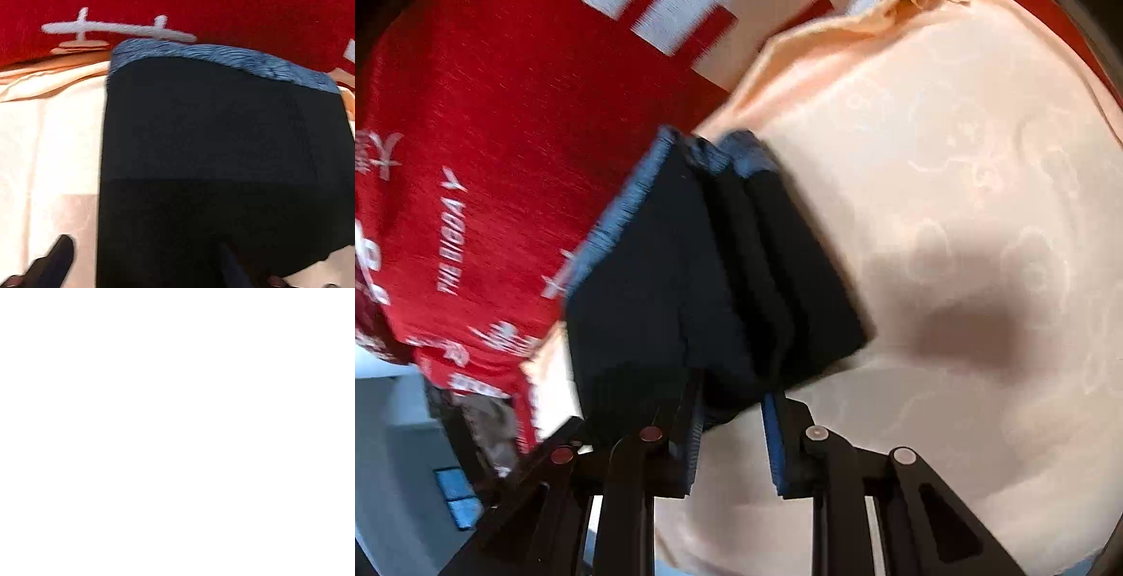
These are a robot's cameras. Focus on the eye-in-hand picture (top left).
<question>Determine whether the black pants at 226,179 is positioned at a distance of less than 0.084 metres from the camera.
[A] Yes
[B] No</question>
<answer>B</answer>
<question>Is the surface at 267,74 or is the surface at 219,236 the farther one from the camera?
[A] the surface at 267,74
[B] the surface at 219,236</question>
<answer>A</answer>
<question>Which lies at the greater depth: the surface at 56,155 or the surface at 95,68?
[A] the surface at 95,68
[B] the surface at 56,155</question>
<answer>A</answer>
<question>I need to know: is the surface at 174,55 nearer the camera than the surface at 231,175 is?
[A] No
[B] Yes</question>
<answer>A</answer>
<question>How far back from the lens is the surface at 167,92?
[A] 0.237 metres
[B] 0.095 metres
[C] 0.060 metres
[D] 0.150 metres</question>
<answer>D</answer>
